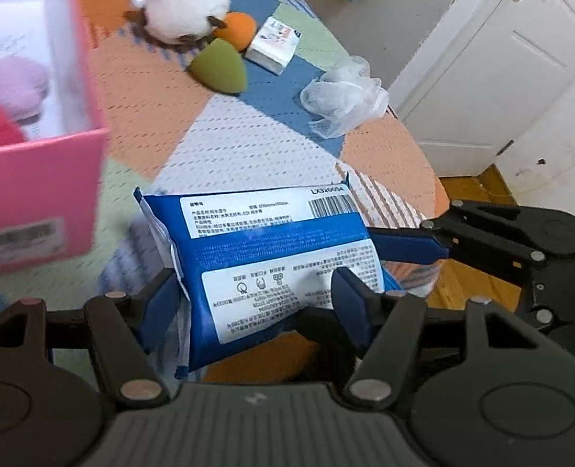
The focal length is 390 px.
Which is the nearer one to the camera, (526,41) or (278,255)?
(278,255)

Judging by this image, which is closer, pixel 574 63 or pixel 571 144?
pixel 574 63

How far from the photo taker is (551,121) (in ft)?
4.435

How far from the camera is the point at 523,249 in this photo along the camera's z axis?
0.564 ft

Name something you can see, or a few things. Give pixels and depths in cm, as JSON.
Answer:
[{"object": "small tissue pack", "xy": [273, 45], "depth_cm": 34.9}, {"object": "white plush", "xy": [189, 1], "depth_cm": 28.1}, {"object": "patchwork table", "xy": [239, 135], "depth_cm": 30.6}, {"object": "orange sponge", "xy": [239, 27], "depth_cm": 33.2}, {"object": "blue wipes pack", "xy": [269, 265], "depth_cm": 16.0}, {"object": "green sponge", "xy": [220, 67], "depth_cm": 30.1}]

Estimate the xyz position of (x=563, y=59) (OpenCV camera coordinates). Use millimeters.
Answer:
(1009, -569, 1034)

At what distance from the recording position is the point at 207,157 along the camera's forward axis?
281 mm

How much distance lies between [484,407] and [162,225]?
13.4 cm

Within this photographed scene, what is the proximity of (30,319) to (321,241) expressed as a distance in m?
0.126

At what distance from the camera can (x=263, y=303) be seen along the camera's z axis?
0.506 ft

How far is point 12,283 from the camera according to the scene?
0.177m

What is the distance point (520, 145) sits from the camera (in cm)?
150.6

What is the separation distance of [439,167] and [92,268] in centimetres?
146.4

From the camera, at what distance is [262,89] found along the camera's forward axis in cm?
34.5

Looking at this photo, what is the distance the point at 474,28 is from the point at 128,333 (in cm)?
100.2

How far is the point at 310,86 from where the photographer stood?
13.46 inches

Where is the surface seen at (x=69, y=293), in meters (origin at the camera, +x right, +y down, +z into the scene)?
(-0.119, 0.036, 0.192)

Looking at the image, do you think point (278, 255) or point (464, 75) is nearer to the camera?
point (278, 255)
